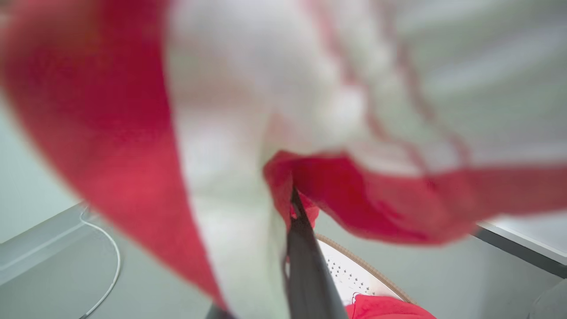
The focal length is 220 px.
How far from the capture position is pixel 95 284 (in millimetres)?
536

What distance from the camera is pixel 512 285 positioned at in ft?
1.527

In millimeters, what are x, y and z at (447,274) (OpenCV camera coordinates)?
(394, 235, 502)

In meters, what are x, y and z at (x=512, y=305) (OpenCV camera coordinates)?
(0.500, 0.283, 0.434)

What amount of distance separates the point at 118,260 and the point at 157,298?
18.7 cm

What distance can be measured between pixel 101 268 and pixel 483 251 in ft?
3.342

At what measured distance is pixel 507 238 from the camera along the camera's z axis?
0.543 meters

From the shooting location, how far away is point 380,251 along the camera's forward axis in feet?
1.792

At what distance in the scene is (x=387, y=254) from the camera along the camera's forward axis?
54.4 centimetres

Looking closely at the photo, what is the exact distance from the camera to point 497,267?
0.501 meters

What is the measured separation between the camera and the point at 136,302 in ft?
1.659

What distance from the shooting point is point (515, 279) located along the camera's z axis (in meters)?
0.474

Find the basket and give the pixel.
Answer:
(354, 274)
